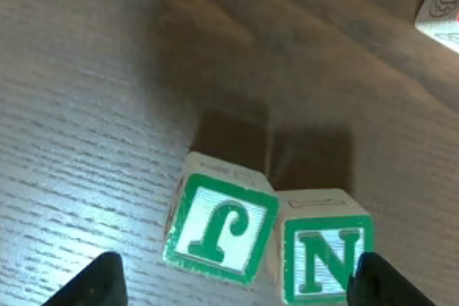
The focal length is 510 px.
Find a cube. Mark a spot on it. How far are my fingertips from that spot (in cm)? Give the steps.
Where the fingertips would meet: at (228, 283), depth ≈ 9.5 cm
Cube: at (224, 205), depth ≈ 15.7 cm
Ahead = object depth - fingertip depth = 15.7 - 9.5 = 6.2 cm
Right of the fingertips ≈ -0.2 cm
Down from the fingertips ≈ -0.2 cm
Total distance = √(ahead² + right² + down²) = √(6.2² + (-0.2)² + (-0.2)²) = 6.2 cm
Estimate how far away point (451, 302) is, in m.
0.202
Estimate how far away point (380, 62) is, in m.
0.189
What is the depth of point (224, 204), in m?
0.157
